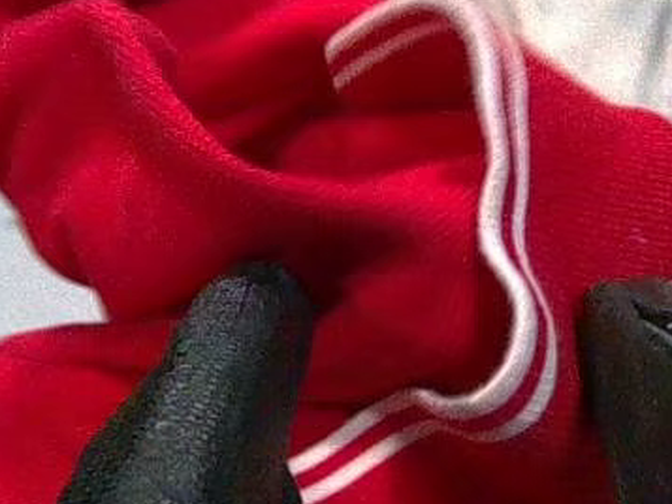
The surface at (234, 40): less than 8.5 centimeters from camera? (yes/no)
No.

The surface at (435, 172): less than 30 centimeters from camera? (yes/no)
Yes.

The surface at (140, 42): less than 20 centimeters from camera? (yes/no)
Yes.

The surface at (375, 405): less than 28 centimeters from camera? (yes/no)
Yes.

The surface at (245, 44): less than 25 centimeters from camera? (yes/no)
Yes.

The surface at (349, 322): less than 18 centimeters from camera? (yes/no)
Yes.

